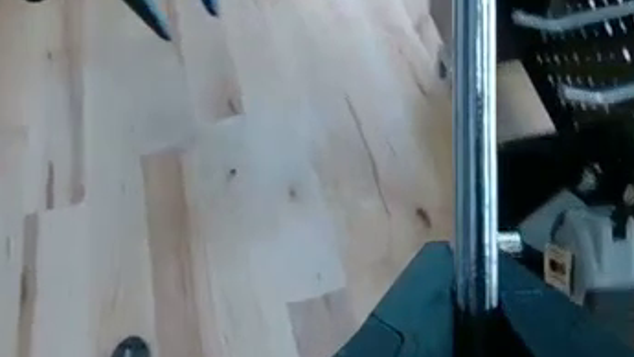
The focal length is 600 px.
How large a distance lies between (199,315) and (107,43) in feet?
0.970

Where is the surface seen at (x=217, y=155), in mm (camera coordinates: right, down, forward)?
(-78, -19, 499)

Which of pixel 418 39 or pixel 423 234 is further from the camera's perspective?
pixel 418 39

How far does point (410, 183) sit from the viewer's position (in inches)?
18.45

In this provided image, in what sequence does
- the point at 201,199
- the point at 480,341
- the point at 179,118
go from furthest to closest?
the point at 179,118 > the point at 201,199 > the point at 480,341

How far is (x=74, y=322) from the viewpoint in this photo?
1.405 feet

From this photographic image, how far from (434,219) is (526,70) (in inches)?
6.96

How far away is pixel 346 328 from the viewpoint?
1.336 ft

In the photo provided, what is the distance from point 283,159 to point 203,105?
9.4 centimetres

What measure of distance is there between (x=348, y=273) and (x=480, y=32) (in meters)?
0.358

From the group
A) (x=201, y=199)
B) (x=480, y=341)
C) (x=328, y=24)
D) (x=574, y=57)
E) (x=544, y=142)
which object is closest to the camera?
(x=480, y=341)

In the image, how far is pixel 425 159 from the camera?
1.579ft

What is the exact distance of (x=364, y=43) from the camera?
0.563m

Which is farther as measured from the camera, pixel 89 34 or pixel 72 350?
pixel 89 34

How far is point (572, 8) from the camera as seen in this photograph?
397mm

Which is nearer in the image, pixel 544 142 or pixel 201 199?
pixel 544 142

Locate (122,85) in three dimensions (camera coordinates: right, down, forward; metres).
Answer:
(-0.168, -0.082, 0.552)

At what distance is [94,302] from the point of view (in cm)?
43.6

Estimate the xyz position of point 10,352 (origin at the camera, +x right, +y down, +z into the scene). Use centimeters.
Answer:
(-19.7, 11.2, 42.1)

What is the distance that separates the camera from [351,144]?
0.496 meters

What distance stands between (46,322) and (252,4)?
341mm

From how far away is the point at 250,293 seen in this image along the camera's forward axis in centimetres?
42.8

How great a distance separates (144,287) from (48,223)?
9.7cm
